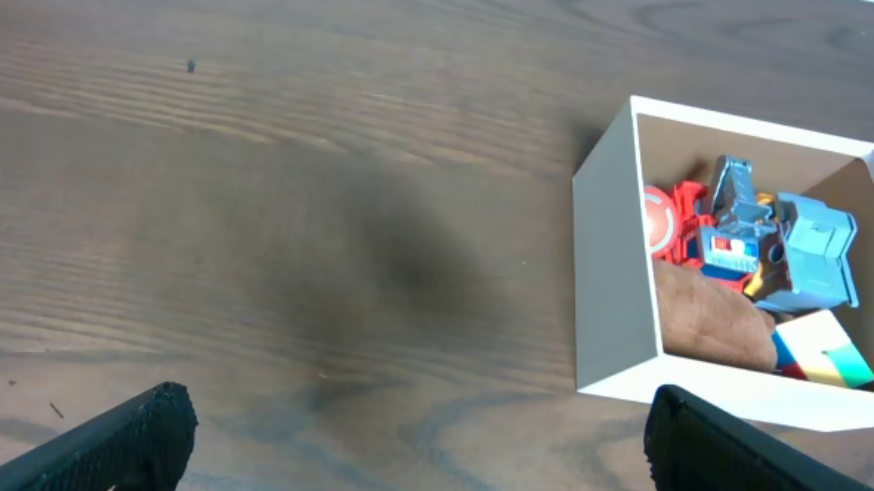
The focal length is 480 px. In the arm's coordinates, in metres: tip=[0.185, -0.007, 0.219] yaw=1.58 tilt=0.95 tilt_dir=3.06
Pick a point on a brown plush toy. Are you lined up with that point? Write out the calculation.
Brown plush toy: at (716, 329)
Spot straight below the gripper: (362, 468)
Gap right in the picture ≈ 0.208 m
Gap up in the picture ≈ 0.076 m
Picture right, in the arm's axes = (cos(yaw), sin(yaw)) = (cos(1.58), sin(1.58)) = (-0.009, 1.000)
Picture up, in the arm's axes = (-sin(yaw), cos(yaw)) = (-1.000, -0.009)
Move = gap right × picture right + gap up × picture up = 0.208 × (-0.009, 1.000) + 0.076 × (-1.000, -0.009) = (-0.078, 0.207) m
New position = tip + move = (0.185, -0.007) + (-0.078, 0.207) = (0.107, 0.200) m
Distance to move = √((-0.078)² + 0.207²) = 0.221 m
Lined up (within 0.02 m)? 0.221 ≥ 0.02, so no
